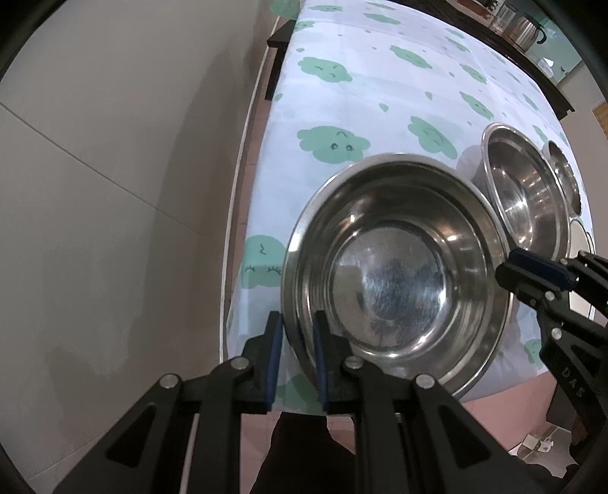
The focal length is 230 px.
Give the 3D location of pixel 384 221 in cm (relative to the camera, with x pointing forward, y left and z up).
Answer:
(16.8, -6.7, 3.0)

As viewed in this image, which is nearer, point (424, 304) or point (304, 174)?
point (424, 304)

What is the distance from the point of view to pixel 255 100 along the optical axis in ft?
3.215

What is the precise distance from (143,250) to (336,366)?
0.410 m

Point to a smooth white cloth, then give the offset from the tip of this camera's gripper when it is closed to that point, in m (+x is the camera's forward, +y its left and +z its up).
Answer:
(380, 87), offset (0.075, -0.098, 0.238)

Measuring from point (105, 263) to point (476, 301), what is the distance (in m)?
0.448

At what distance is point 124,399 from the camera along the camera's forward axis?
0.886ft

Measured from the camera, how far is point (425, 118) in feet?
0.664

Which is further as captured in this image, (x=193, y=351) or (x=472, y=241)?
(x=193, y=351)

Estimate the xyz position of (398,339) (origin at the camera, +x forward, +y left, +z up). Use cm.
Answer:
(16.7, -8.1, -6.4)

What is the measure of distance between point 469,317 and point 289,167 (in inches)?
7.95

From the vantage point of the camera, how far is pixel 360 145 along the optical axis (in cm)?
19.6

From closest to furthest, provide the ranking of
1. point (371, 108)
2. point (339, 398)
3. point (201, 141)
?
point (339, 398), point (371, 108), point (201, 141)

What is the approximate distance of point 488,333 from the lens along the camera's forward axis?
0.128 metres

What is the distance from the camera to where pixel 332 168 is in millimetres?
192

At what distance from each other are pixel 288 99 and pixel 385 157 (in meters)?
0.145

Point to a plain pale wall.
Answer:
(95,171)

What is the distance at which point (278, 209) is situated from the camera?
0.189 m

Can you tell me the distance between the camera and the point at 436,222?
16.2 centimetres
